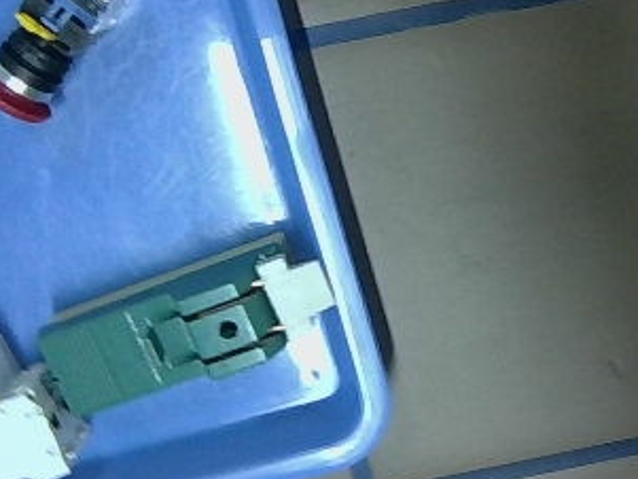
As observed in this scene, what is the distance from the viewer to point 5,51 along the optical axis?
40.9 centimetres

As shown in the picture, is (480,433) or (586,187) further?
(480,433)

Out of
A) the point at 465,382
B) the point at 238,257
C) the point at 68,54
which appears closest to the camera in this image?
the point at 68,54

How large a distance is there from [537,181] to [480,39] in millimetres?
72

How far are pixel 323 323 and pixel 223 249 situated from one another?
0.193 feet

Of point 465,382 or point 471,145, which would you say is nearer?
point 471,145

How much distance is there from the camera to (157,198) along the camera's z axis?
0.462 m

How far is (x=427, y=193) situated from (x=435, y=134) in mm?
28

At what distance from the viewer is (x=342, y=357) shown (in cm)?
44.5

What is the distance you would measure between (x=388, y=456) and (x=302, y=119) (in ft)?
0.585

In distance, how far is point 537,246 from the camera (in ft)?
1.507

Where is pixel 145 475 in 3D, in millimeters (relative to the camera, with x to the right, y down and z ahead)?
(-78, 106, 469)

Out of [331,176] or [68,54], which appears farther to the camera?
[331,176]

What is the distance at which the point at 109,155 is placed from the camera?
0.457 m

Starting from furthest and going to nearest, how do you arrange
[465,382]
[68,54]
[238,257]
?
[465,382] → [238,257] → [68,54]

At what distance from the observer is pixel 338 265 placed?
0.426 metres

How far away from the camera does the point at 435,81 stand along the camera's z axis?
44.0 centimetres

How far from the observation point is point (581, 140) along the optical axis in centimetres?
44.4

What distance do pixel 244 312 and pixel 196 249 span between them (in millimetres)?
53

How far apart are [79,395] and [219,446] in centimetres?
6.7

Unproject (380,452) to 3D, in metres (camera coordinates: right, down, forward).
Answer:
(0.030, 0.103, 0.488)

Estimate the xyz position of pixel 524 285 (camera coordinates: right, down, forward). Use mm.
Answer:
(98, 22, 465)

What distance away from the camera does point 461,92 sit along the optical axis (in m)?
0.441
